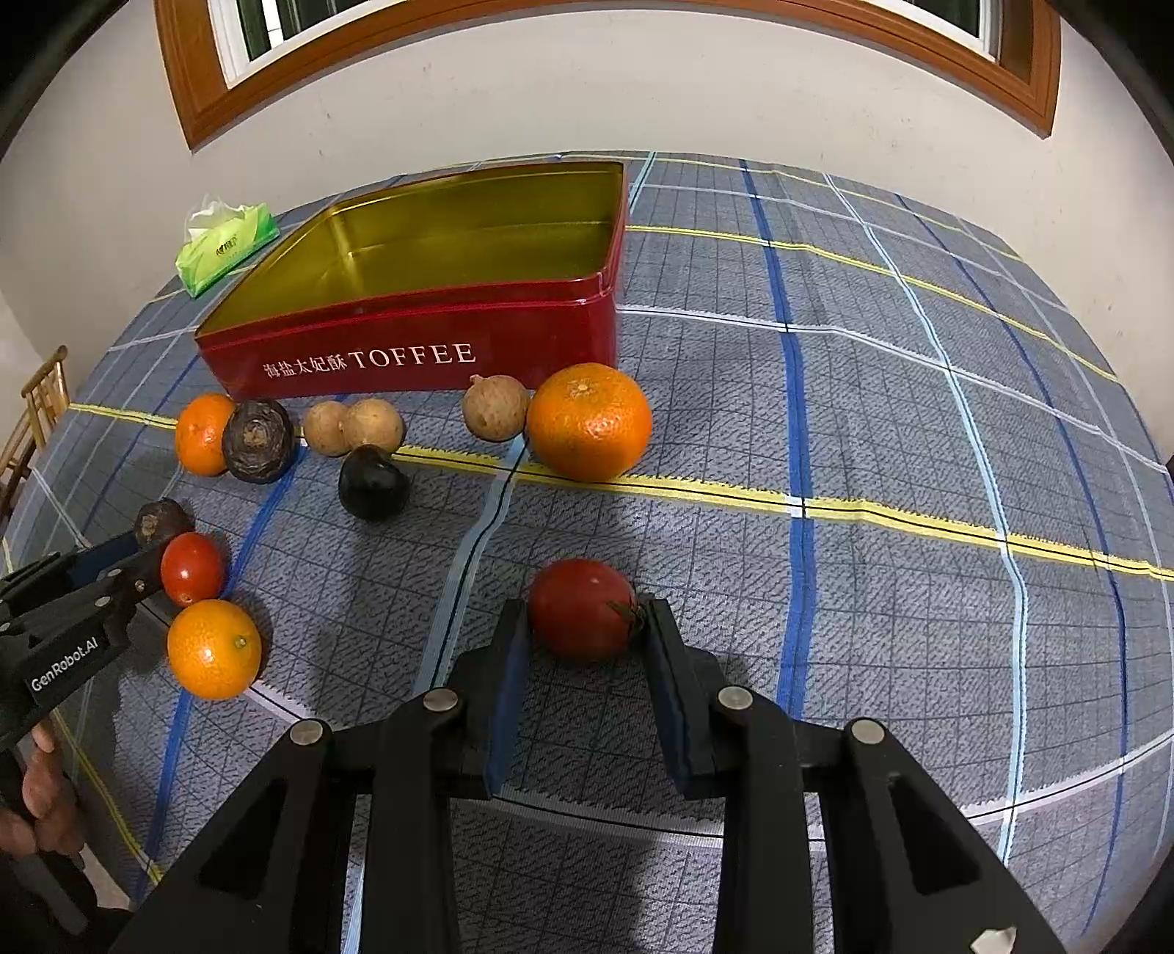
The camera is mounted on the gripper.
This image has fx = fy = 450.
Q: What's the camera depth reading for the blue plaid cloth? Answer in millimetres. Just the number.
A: 168
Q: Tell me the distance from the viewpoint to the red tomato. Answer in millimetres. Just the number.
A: 107
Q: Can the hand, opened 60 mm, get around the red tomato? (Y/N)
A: Y
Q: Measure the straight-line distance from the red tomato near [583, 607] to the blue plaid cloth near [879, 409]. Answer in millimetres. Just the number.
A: 159
